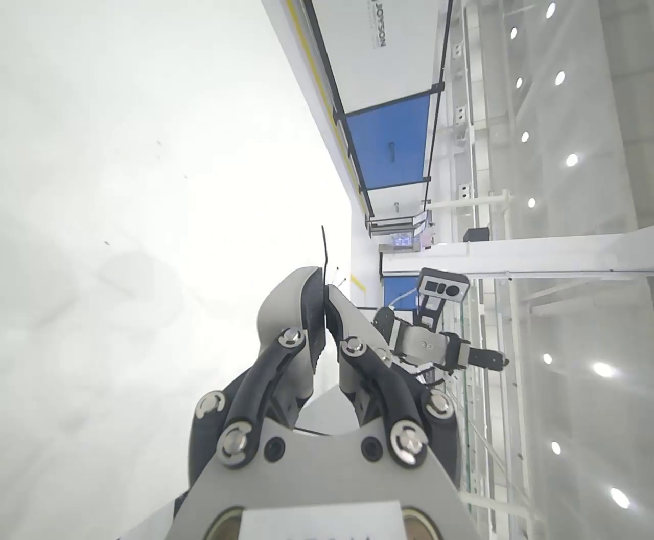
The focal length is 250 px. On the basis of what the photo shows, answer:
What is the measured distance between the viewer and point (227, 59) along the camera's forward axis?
0.250 metres

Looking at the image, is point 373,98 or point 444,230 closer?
point 373,98

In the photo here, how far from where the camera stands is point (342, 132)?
2.610m

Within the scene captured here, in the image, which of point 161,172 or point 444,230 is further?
point 444,230

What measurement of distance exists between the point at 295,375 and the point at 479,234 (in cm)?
470.4

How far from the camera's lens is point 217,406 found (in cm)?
7.2

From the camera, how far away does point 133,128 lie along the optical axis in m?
0.164

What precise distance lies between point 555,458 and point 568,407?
2.835 ft

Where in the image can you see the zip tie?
(323, 245)

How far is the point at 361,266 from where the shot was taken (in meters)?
3.772

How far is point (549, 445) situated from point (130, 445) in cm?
544.7

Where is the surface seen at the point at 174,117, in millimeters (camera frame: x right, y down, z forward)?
(-128, -144, 194)

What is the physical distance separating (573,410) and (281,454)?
4986 millimetres

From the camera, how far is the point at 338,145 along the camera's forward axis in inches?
101.76

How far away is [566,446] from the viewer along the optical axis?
3.158m

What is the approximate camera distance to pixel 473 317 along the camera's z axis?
4.887 meters

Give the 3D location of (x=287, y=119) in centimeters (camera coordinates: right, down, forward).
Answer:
(-6.0, -27.5, 37.9)

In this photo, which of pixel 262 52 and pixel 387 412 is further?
pixel 262 52
